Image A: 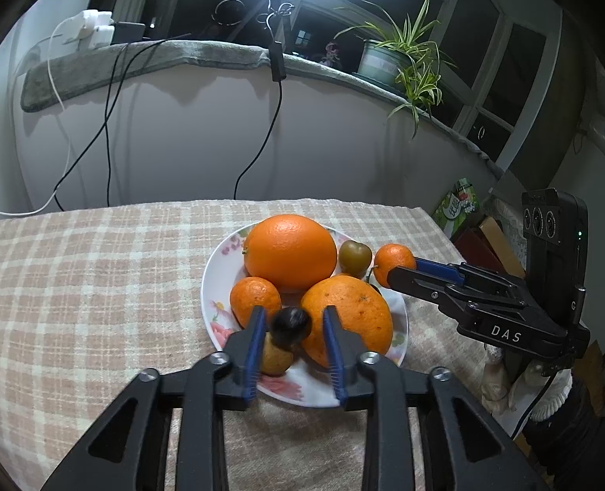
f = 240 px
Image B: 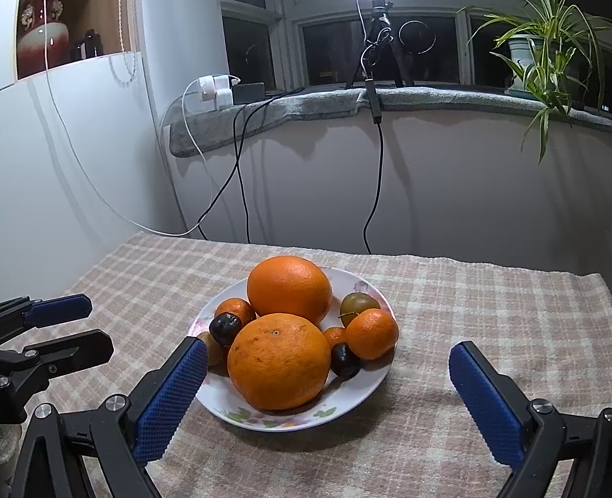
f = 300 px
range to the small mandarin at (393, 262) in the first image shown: 6.9 inches.
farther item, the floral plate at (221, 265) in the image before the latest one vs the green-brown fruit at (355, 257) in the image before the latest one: The green-brown fruit.
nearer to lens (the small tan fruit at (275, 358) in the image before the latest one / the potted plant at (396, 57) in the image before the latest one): The small tan fruit.
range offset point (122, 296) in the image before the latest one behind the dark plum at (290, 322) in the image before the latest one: 1.4 inches.
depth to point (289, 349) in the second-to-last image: 5.3 inches.
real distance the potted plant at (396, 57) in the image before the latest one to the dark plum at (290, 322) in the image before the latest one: 22.1 inches.
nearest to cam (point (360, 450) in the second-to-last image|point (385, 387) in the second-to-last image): Point (385, 387) in the second-to-last image.
